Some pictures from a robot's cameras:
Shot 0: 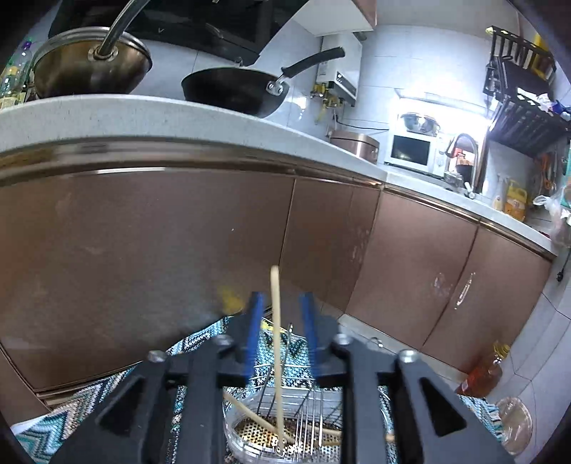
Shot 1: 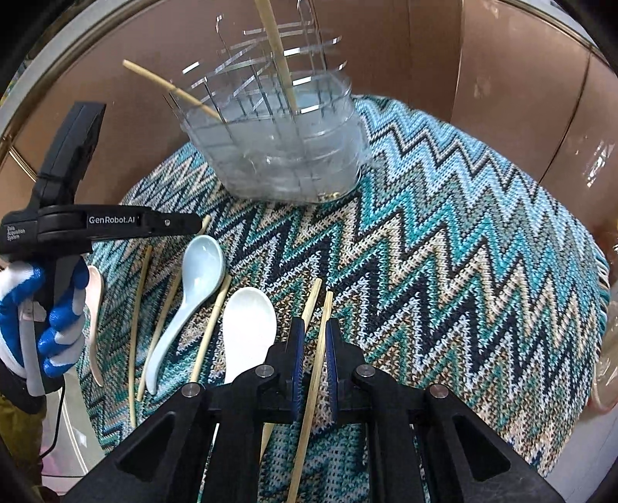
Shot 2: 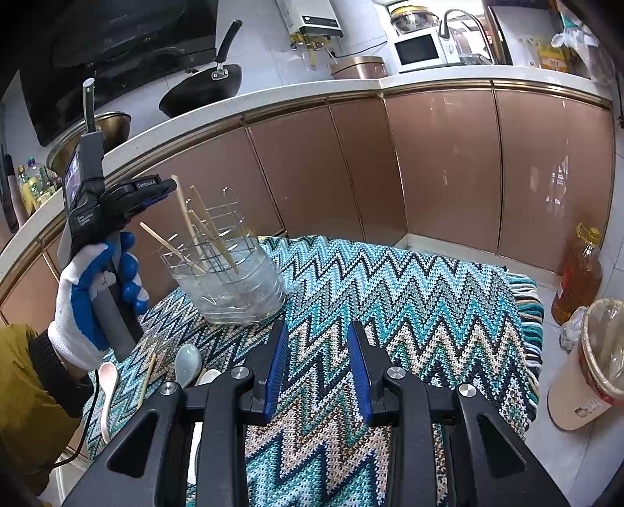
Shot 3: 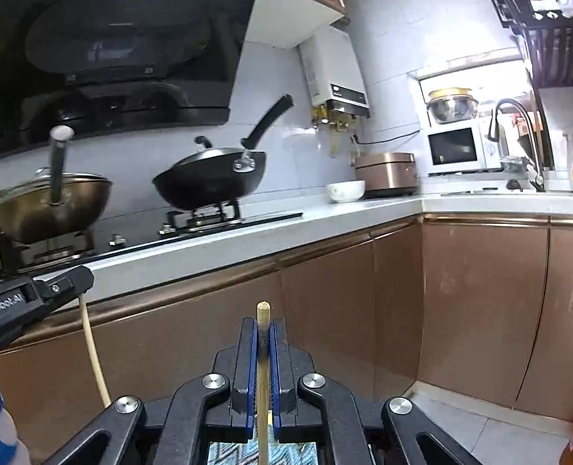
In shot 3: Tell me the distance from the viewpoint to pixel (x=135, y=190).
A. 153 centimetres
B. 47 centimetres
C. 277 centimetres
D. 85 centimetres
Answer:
D
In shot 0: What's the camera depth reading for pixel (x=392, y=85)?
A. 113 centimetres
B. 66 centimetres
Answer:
A
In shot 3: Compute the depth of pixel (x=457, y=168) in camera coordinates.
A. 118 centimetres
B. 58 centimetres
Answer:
A
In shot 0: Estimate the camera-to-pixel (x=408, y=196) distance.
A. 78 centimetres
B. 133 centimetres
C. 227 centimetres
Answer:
A
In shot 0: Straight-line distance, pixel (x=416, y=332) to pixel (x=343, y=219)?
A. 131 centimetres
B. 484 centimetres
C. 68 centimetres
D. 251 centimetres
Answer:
C
